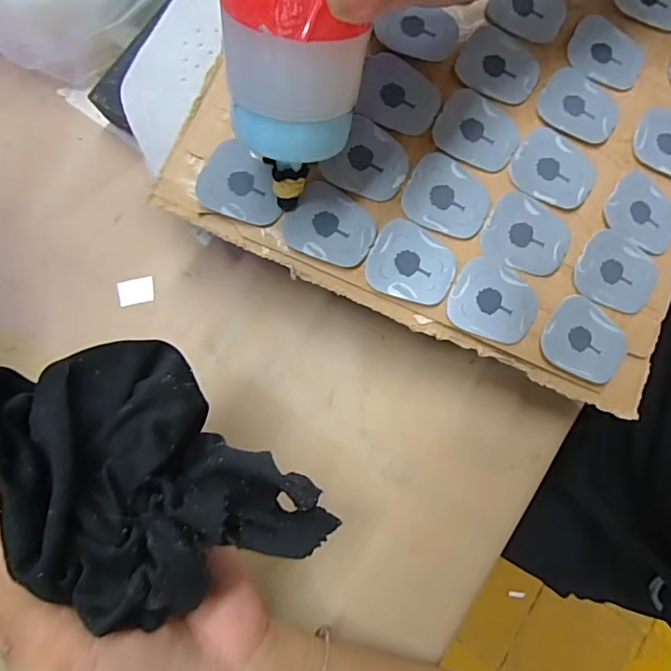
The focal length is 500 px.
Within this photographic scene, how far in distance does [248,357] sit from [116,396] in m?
0.106

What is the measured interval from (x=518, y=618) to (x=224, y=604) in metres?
0.997

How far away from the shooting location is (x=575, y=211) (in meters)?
0.237

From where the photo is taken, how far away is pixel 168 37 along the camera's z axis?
9.27 inches

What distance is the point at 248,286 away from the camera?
0.896 ft

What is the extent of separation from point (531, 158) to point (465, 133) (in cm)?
3.4

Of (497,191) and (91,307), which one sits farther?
(91,307)

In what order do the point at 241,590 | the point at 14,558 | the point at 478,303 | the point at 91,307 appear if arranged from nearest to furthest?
the point at 14,558 → the point at 241,590 → the point at 478,303 → the point at 91,307

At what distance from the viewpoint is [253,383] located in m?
0.259

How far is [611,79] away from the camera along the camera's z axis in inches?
9.87

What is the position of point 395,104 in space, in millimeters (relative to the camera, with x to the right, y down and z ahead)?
(28, -107, 233)

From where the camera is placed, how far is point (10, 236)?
27.9 centimetres

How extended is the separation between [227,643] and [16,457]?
0.098 m

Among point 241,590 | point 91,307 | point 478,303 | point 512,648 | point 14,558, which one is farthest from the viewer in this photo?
point 512,648

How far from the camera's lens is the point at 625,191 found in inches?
9.54

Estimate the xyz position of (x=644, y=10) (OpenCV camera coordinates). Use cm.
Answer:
(15.9, -16.7, 25.8)

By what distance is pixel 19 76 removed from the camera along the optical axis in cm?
29.4

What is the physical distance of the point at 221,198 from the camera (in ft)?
0.721

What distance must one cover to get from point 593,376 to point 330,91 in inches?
6.59

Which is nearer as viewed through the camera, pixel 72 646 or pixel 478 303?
pixel 72 646

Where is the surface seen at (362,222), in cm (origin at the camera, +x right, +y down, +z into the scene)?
(1.2, -5.1, 22.5)

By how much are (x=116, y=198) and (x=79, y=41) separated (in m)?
0.088

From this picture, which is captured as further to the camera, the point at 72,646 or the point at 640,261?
the point at 640,261
